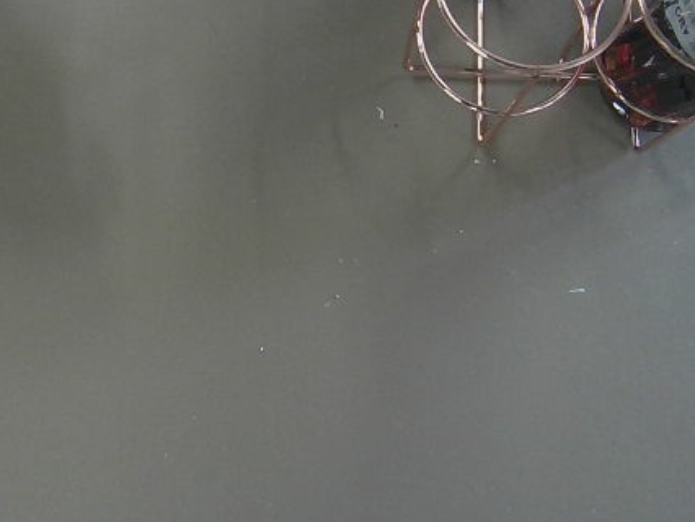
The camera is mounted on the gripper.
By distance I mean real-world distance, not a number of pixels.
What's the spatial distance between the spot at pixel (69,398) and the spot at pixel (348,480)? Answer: Approx. 153mm.
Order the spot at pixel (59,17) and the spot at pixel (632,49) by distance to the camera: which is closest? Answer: The spot at pixel (632,49).
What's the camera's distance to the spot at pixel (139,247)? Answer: Approx. 414mm.
